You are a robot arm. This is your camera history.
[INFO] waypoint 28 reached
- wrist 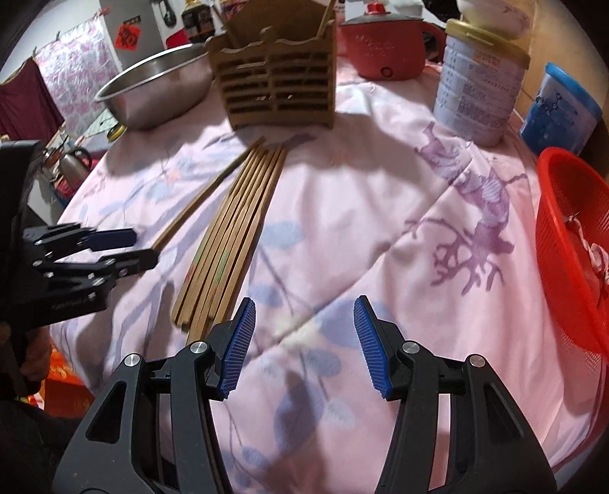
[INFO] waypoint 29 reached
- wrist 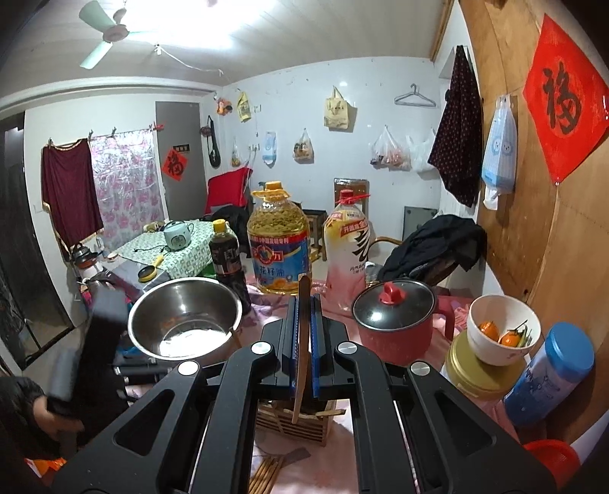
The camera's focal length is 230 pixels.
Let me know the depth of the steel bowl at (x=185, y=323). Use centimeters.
54.3 cm
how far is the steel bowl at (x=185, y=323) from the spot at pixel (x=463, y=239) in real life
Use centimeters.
101.4 cm
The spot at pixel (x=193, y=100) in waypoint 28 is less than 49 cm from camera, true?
yes
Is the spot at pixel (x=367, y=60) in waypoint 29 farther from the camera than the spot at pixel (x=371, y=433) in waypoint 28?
yes
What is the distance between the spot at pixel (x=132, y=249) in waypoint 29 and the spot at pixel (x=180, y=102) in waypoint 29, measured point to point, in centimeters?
198.1 cm
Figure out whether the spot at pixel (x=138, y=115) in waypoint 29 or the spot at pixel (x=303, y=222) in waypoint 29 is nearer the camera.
the spot at pixel (x=303, y=222) in waypoint 29
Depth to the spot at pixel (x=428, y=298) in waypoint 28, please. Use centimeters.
15.4 cm
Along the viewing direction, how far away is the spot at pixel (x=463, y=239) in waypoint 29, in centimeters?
79.2 cm
